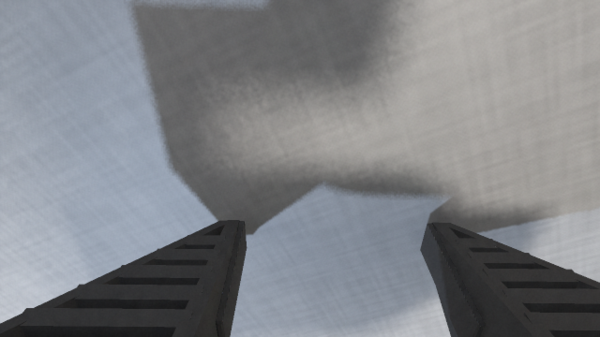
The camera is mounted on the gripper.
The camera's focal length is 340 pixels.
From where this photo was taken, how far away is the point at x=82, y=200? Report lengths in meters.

0.084m

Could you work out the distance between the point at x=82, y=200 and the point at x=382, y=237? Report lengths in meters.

0.077m

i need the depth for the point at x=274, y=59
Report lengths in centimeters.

6.5cm

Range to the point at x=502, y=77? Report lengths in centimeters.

6.7cm

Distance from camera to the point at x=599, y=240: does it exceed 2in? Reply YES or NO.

YES

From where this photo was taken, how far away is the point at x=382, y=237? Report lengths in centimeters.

9.0cm

